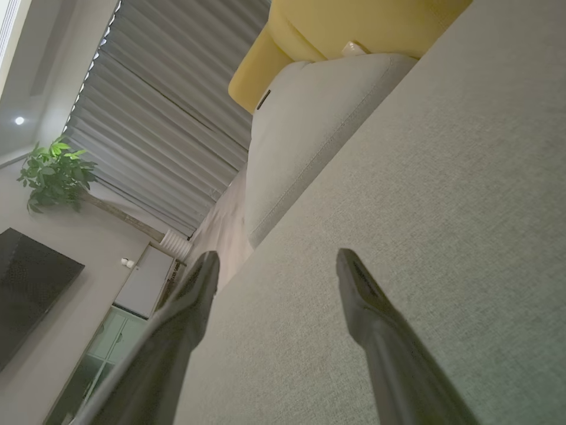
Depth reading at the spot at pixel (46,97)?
3.50 metres

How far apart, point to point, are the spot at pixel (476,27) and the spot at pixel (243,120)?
3.73 metres

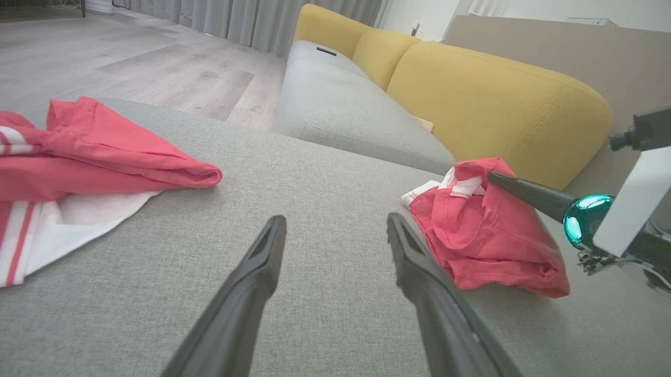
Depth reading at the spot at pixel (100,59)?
1.42 metres

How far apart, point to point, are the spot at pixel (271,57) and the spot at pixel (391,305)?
3.56 metres

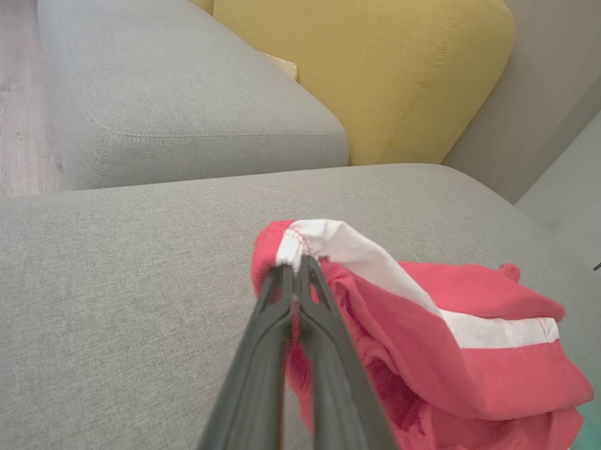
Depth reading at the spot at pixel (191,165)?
0.51 metres

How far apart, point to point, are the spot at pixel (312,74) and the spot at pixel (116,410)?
0.91 metres

